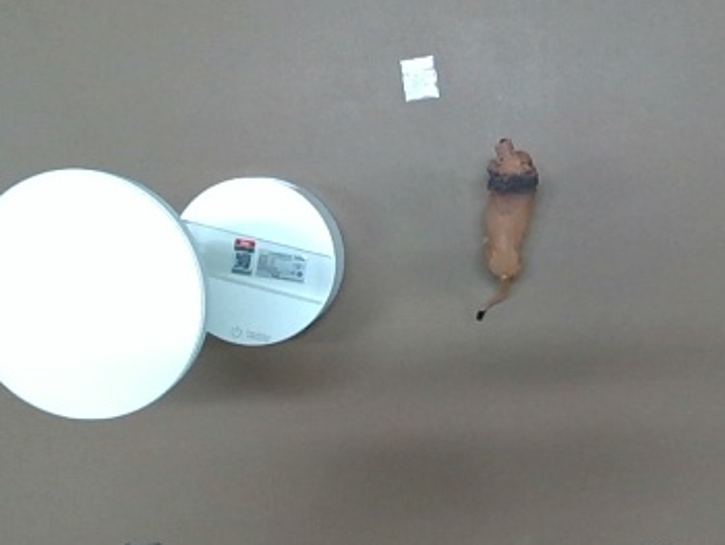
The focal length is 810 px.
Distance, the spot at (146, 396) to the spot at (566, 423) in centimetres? 32.2 cm.
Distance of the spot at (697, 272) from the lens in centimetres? 55.5 cm.
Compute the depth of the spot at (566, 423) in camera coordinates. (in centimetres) 58.0 cm.
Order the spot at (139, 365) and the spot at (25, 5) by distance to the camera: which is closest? The spot at (139, 365).
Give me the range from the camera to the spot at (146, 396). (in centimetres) 38.5 cm.
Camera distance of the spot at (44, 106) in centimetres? 61.1 cm.
